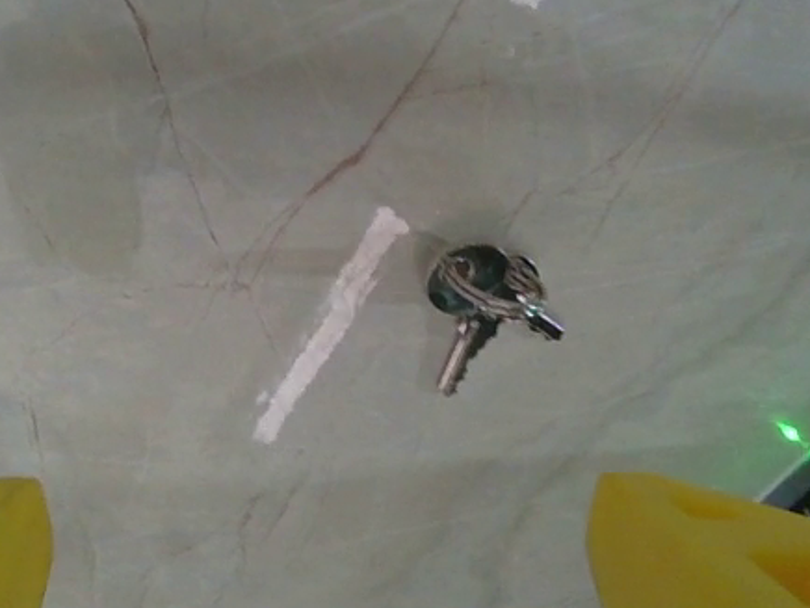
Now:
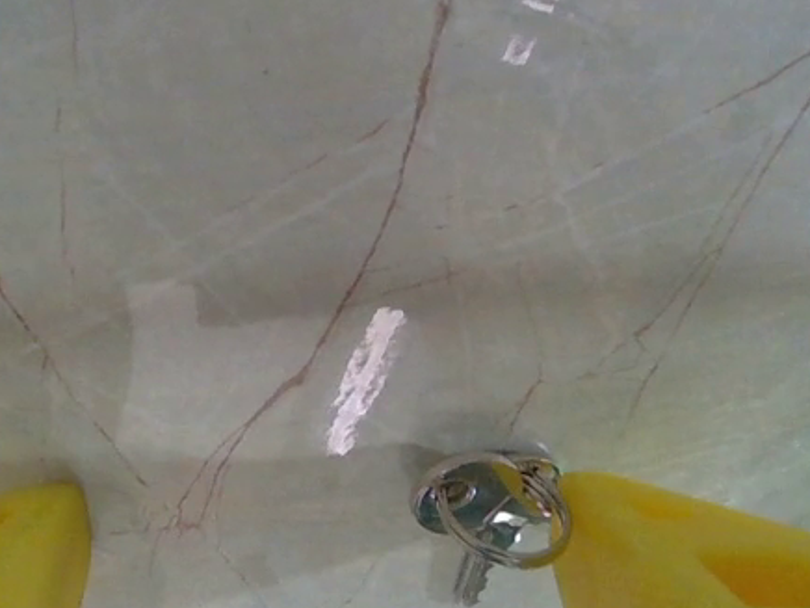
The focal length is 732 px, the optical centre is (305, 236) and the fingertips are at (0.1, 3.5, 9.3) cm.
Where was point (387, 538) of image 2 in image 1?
[394, 321]
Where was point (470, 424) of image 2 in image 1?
[476, 222]
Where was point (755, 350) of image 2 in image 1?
[692, 188]
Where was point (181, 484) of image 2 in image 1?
[243, 244]
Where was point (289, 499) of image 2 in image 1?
[325, 272]
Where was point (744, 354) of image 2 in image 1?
[684, 190]
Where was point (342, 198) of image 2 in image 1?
[418, 4]
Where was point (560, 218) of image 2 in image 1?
[569, 49]
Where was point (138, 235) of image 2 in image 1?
[262, 10]
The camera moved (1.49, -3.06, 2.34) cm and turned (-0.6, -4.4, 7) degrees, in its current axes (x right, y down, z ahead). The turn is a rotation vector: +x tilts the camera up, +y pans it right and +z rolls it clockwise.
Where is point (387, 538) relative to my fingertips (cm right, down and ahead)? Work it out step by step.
Match in image 1: (394, 321)
Lens distortion: small
With the camera's turn undone = (394, 321) rotated by (0.6, 4.4, -7) degrees = (461, 299)
Parallax in y = 299 - 538 = -239 px
Pixels from centre = 299 - 236 = 63 px
Depth = (focal length · move down - pixels from centre · move ahead) / parallax = (732 · (-3.06) - 63 · 2.34) / (-239) = (-2239.92 - 147.42) / (-239) = -2387.34 / (-239) = 10.0 cm
Right of the camera = (x - centre x) · depth / focal length = (387 - 305) · 10.0 / 732 = 1.1 cm
Down from the camera = (y - centre y) · depth / focal length = (538 - 236) · 10.0 / 732 = 4.1 cm
From the fingertips = (right, down, depth) - fingertips = (1.1, 4.1, 10.0) - (0.1, 3.5, 9.3) = (1.0, 0.6, 0.7) cm
Between the fingers? yes
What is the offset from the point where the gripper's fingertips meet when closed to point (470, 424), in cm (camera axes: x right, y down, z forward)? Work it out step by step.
Match in image 1: (476, 222)
Lens distortion: small
With the camera's turn undone = (476, 222) rotated by (0.6, 4.4, -7) degrees = (533, 189)
Parallax in y = 189 - 424 = -235 px
Pixels from centre = 189 - 236 = -47 px
Depth = (focal length · move down - pixels from centre · move ahead) / parallax = (732 · (-3.06) - (-47) · 2.34) / (-235) = (-2239.92 - (-109.98)) / (-235) = -2129.94 / (-235) = 9.1 cm
Right of the camera = (x - centre x) · depth / focal length = (470 - 305) · 9.1 / 732 = 2.1 cm
Down from the camera = (y - centre y) · depth / focal length = (424 - 236) · 9.1 / 732 = 2.3 cm
From the fingertips = (right, down, depth) - fingertips = (2.1, 2.3, 9.1) - (0.1, 3.5, 9.3) = (2.0, -1.2, -0.2) cm
Between the fingers? maybe
